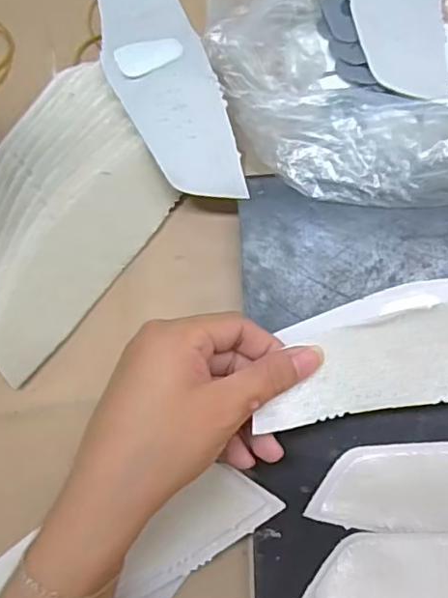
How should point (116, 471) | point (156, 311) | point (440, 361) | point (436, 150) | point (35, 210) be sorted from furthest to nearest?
point (156, 311) → point (35, 210) → point (436, 150) → point (440, 361) → point (116, 471)

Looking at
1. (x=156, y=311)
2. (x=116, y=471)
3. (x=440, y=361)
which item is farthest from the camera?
(x=156, y=311)

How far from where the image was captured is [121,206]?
1.128 ft

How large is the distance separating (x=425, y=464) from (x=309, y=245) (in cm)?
13.6

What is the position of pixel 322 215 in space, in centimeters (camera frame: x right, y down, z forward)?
(5.5, -4.6, 32.2)

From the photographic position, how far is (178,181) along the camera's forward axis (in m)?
0.33

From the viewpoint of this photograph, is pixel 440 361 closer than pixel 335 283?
Yes

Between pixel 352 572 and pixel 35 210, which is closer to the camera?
pixel 352 572

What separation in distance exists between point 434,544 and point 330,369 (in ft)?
0.36

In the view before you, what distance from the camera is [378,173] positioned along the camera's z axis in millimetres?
313

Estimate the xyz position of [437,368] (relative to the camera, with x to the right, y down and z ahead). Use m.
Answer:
(0.103, 0.033, 0.267)

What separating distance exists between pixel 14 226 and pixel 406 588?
290 mm

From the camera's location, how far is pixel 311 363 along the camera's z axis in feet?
0.89

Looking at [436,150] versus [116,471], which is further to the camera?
[436,150]

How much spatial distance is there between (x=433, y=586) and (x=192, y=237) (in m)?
0.24

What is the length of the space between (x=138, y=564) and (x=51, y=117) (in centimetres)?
25.9

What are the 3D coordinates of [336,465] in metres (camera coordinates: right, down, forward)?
(0.062, 0.091, 0.304)

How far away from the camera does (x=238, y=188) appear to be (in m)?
0.33

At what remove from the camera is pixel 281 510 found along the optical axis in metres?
0.31

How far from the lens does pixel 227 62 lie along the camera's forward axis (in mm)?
337

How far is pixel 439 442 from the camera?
29.5 centimetres

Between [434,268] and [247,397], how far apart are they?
0.14 m

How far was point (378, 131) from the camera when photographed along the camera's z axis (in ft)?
1.04
